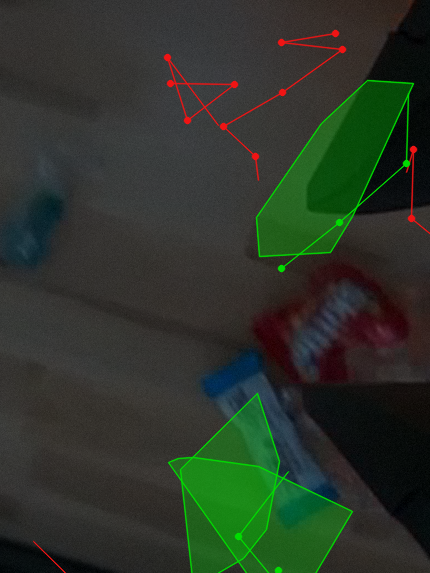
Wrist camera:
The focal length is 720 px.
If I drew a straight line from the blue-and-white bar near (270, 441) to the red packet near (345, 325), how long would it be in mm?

Around 72 mm

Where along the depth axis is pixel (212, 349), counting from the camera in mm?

Around 383 mm

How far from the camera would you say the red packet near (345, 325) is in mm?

Around 358 mm

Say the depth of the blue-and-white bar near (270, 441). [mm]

Around 367 mm

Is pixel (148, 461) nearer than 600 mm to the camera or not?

Yes

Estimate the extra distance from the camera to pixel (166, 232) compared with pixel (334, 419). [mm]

Around 294 mm

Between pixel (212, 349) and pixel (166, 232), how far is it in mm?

Around 67 mm

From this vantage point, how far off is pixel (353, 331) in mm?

Around 361 mm

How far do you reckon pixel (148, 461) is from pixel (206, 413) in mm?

Around 41 mm

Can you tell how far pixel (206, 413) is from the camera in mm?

Around 382 mm

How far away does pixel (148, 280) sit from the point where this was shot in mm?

Around 385 mm

